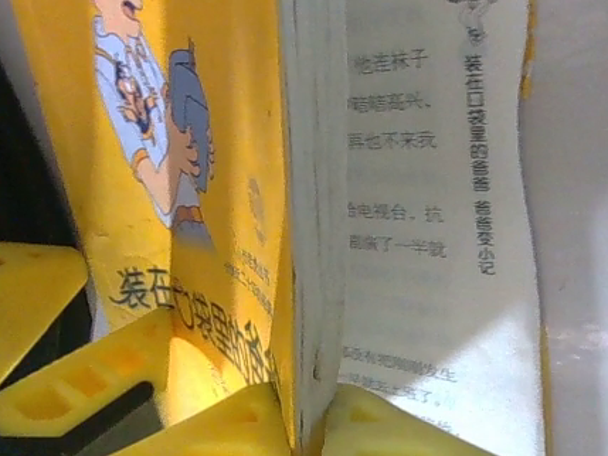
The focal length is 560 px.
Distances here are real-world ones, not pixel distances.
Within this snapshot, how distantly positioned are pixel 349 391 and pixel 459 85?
0.067m

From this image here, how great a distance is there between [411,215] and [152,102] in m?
0.066

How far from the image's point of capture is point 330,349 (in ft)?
0.252

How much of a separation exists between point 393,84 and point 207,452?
0.086 metres

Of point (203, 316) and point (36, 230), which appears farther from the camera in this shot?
point (36, 230)

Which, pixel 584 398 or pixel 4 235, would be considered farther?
pixel 4 235

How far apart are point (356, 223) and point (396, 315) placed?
27mm

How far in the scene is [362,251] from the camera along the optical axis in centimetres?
14.3

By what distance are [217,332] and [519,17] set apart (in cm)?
9.3

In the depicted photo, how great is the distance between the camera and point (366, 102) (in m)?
0.128

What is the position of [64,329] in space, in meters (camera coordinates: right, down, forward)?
(-0.093, 0.039, 0.215)

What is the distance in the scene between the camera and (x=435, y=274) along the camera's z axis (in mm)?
135

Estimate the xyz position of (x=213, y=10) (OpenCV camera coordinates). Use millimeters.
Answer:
(-16, -38, 95)

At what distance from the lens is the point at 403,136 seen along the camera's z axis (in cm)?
12.6

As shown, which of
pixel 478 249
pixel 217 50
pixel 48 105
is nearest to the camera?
pixel 217 50

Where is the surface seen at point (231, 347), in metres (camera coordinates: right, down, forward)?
(-0.016, 0.027, 0.124)

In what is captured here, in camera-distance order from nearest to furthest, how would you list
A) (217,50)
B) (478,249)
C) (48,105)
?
(217,50)
(478,249)
(48,105)

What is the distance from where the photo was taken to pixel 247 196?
3.90 inches

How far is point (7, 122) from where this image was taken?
0.189 m

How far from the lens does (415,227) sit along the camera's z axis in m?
0.133

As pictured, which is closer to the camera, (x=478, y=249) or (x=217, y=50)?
(x=217, y=50)

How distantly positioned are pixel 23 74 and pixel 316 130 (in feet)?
0.495

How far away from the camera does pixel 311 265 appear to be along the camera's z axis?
0.070 m
